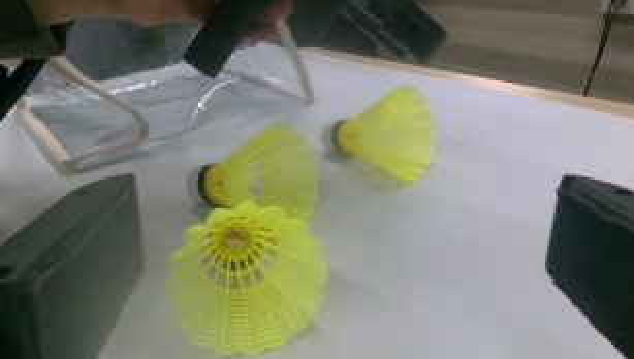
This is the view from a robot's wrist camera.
**Please report the distance between the lens and point (x=184, y=98).
A) 19.4 inches
B) 40.4 inches**
A)

**For this image, determine the depth of point (x=325, y=269).
A) 7.5 inches
B) 11.0 inches**
A)

**What's the camera's distance to point (x=306, y=128)?
A) 15.9 inches
B) 9.4 inches
C) 27.1 inches
D) 46.2 inches**
A)

**Depth to point (x=610, y=349), please.
A) 3.5 inches
B) 7.3 inches
C) 15.1 inches**
B)

**Give me the depth of point (x=628, y=327).
A) 2.9 inches
B) 1.5 inches**
A)

